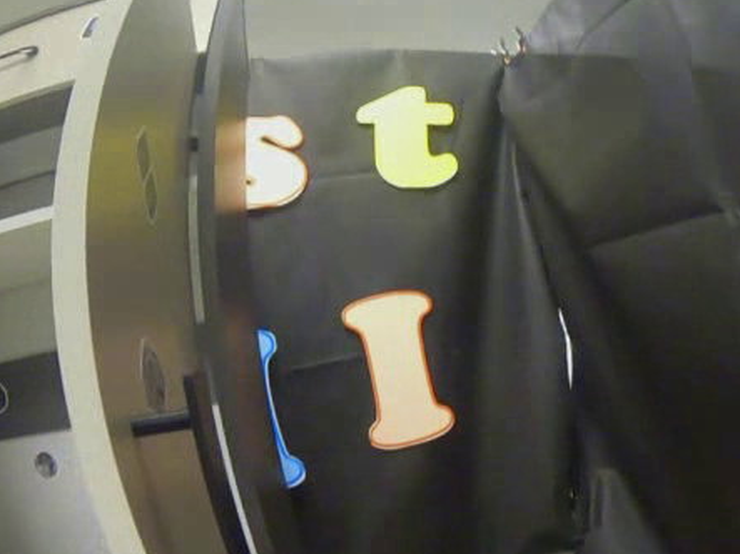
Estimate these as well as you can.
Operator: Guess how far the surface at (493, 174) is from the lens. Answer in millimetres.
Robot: ~264 millimetres.
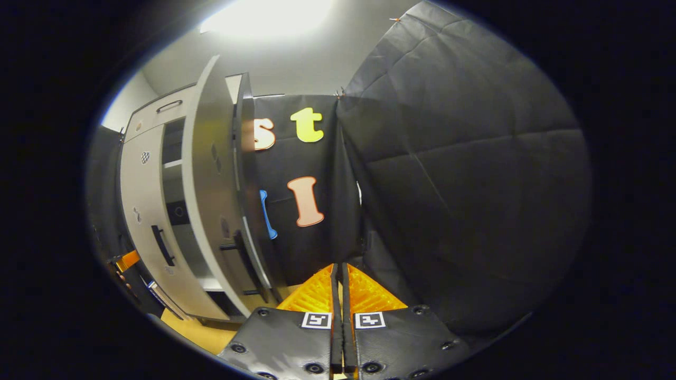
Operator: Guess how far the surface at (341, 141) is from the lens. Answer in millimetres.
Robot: ~252 millimetres.
